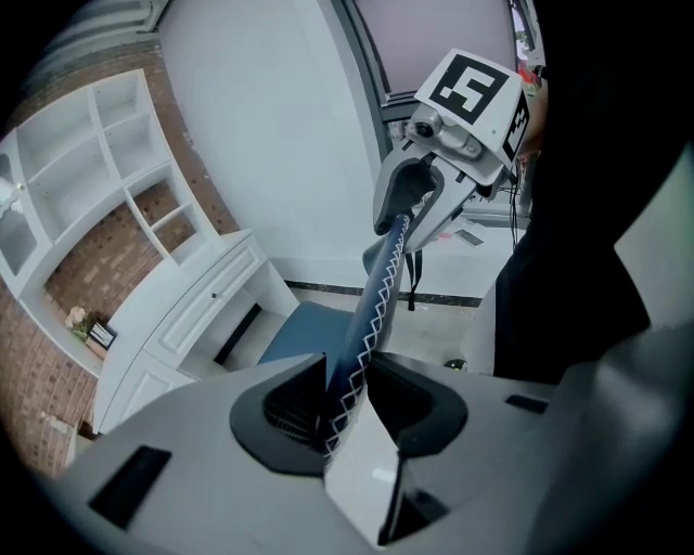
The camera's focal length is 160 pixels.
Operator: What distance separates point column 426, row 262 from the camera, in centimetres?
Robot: The camera is 82.1 cm from point column 426, row 262.
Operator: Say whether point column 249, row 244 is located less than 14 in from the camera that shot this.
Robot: no
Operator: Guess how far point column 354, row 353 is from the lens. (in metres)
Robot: That's 0.104 m.
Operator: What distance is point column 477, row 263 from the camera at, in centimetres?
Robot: It's about 70.1 cm away.
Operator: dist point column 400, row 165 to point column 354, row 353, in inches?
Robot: Approximately 7.4 in.
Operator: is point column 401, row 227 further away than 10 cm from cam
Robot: yes
